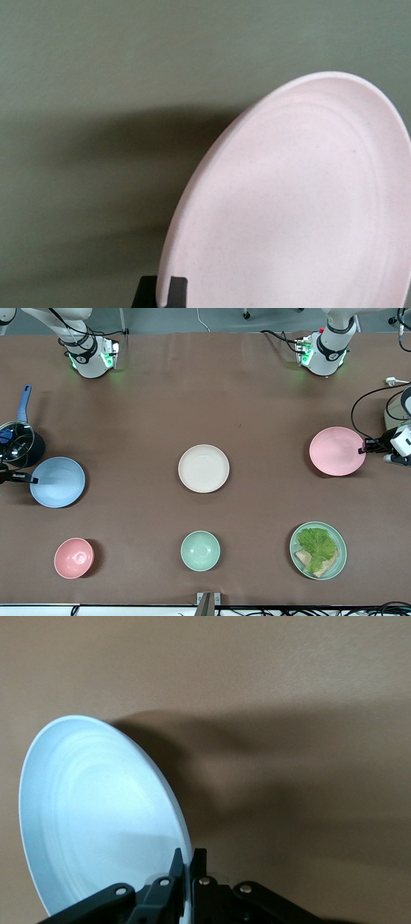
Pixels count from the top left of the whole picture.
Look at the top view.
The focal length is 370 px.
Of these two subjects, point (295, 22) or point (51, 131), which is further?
point (295, 22)

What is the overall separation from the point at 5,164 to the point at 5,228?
0.120 feet

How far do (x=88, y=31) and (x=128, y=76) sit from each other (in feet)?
0.106

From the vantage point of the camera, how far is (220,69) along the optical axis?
233 millimetres

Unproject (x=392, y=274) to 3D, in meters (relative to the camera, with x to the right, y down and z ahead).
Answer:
(0.114, 0.073, 0.225)

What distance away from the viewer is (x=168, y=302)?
0.133 meters

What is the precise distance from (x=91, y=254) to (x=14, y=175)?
6.6 cm

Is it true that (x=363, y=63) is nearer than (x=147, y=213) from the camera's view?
No

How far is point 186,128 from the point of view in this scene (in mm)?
231

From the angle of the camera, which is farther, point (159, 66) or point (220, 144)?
point (159, 66)

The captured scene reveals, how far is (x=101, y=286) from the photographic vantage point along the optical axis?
225 millimetres

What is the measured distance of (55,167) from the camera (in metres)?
0.206

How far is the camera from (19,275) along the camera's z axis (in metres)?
0.206

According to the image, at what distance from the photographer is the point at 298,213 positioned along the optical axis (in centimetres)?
19.8

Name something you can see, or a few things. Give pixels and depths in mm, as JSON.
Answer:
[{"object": "pink plate", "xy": [304, 228], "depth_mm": 202}]

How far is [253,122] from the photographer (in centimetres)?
16.9

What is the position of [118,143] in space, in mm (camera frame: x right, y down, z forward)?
(-52, -6, 218)

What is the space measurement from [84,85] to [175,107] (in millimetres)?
55
